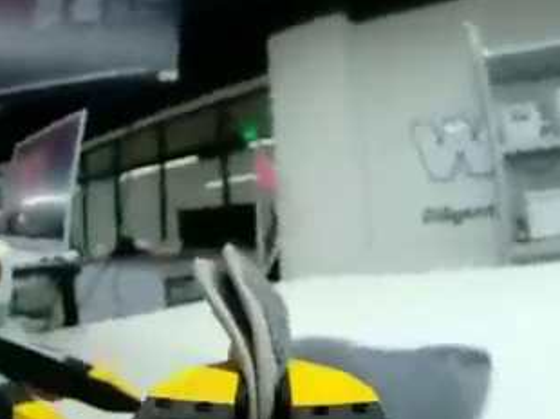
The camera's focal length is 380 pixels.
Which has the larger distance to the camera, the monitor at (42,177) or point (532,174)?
Point (532,174)
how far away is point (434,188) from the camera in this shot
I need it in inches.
101.3 in
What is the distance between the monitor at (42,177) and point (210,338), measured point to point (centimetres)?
42.7 cm
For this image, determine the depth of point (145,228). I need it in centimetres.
458.4 cm
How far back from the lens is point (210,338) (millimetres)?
558 mm
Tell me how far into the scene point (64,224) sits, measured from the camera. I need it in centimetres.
54.3 cm
